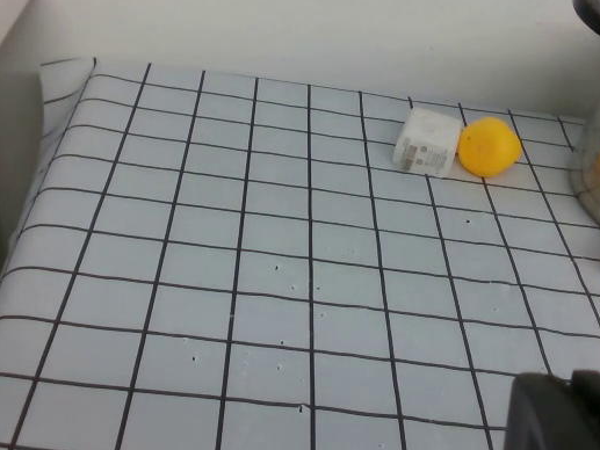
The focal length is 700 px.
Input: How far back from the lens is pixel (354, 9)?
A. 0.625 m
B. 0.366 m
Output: A.
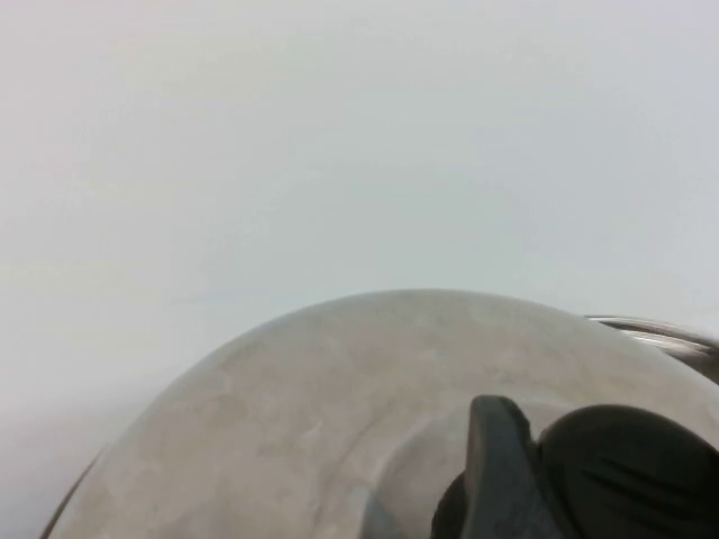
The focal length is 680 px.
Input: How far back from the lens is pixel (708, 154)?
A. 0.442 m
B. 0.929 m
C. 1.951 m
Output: A.
